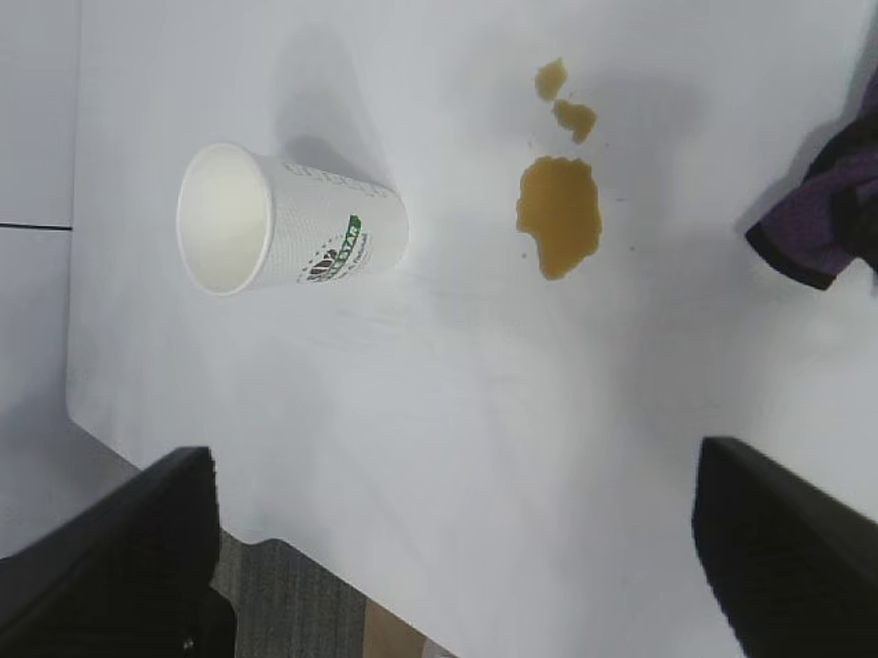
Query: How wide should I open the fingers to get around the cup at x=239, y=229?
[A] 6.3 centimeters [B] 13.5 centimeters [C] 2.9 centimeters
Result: [A]
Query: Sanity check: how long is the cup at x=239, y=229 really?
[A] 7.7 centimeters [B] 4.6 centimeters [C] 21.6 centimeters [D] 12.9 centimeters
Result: [D]
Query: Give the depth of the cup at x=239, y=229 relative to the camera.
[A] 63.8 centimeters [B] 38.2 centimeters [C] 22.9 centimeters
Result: [B]
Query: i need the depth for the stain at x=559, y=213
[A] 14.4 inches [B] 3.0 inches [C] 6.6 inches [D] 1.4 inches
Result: [A]
